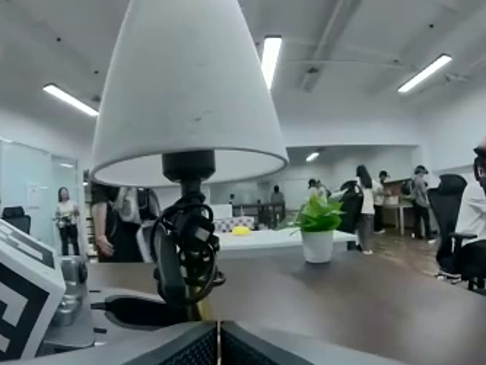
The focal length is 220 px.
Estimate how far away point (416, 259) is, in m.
2.58
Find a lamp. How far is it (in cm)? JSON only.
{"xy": [187, 116], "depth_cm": 10.9}
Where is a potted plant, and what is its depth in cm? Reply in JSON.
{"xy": [320, 216], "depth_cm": 63.6}
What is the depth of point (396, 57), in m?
2.67
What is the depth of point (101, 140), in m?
0.12
